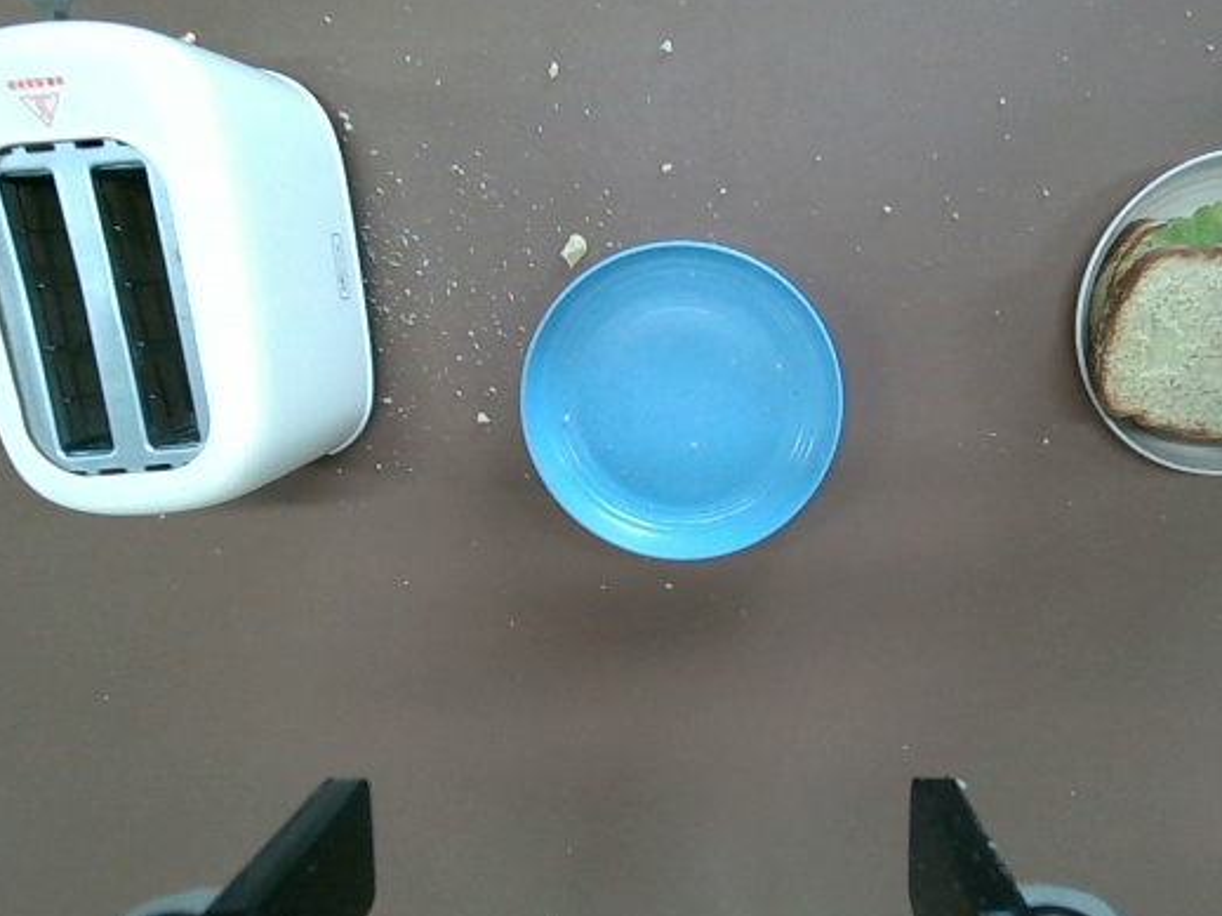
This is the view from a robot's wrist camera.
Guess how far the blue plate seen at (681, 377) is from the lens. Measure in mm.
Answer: ~575 mm
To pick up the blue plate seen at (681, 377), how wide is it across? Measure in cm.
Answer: ~19.6 cm
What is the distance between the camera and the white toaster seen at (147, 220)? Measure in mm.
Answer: ~429 mm
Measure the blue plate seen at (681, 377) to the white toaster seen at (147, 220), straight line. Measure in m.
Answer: ~0.297 m
